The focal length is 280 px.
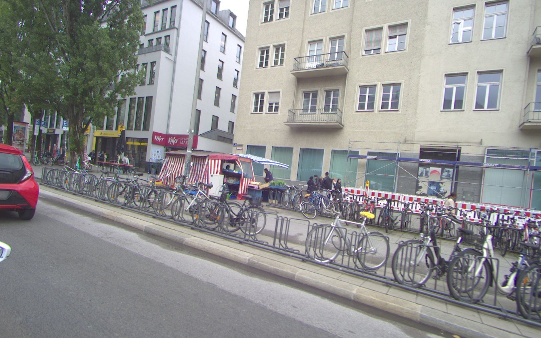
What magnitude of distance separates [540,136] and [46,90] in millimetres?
31618

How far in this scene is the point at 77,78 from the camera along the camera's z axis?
17991mm

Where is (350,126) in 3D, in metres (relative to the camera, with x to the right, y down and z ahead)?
(5.68, -3.49, 19.96)

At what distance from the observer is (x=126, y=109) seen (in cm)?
3152

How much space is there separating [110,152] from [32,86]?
17.8 m

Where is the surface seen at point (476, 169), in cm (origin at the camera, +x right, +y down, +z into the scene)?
(1177, -39, 1595)

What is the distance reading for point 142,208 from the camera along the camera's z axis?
7500 millimetres

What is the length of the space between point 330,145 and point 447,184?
25.7 feet

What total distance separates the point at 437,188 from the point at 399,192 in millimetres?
2142

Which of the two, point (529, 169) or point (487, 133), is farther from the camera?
point (487, 133)

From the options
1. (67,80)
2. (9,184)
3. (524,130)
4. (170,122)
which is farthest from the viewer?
(170,122)

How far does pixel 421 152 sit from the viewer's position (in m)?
18.6

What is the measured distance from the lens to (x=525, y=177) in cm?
1467

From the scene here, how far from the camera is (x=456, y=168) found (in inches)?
617

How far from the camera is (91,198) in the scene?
8711 mm

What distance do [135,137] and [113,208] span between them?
25.4 m

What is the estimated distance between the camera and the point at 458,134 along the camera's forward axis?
54.3ft

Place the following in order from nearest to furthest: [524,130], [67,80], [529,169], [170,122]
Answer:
[529,169] < [524,130] < [67,80] < [170,122]

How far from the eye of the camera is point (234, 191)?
14.9 metres

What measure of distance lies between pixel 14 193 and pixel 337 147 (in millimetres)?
18118

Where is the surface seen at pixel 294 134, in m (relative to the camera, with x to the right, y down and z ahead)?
(1.86, -3.27, 22.26)

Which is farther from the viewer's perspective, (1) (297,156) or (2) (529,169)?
(1) (297,156)

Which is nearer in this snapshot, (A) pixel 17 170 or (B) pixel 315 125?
(A) pixel 17 170
